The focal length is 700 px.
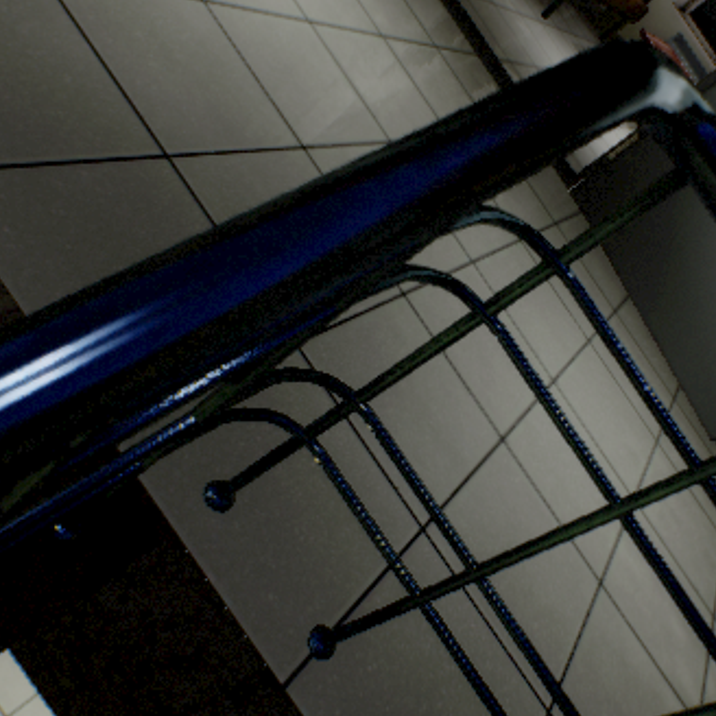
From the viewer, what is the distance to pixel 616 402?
2633 mm

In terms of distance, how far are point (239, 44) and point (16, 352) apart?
1943 mm

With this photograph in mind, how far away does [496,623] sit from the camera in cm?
157

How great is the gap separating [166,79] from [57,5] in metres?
0.25

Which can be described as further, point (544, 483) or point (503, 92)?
point (544, 483)

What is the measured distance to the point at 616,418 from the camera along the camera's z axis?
2561 mm

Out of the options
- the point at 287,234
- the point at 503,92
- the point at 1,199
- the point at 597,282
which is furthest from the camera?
the point at 597,282

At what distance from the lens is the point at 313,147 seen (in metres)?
2.06

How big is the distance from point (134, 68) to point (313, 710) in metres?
1.42

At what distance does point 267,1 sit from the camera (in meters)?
2.32

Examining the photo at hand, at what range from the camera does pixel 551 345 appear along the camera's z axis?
8.15 feet

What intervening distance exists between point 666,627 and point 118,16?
7.40 ft

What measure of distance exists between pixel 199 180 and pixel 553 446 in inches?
50.2

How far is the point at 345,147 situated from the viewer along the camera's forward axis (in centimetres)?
219

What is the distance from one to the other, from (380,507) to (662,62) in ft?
3.77

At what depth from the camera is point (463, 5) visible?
3.94m

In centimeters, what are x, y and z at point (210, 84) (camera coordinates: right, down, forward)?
(-36, -71, 188)

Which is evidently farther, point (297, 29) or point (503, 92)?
point (297, 29)

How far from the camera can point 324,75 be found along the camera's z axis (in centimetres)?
233

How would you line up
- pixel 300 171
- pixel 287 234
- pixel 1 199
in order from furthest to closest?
1. pixel 300 171
2. pixel 1 199
3. pixel 287 234

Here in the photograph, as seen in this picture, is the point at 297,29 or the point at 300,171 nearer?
the point at 300,171

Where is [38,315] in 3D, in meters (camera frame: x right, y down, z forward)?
(-0.15, -0.02, 0.37)

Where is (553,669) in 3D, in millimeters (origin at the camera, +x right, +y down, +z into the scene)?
(470, 737, 1615)
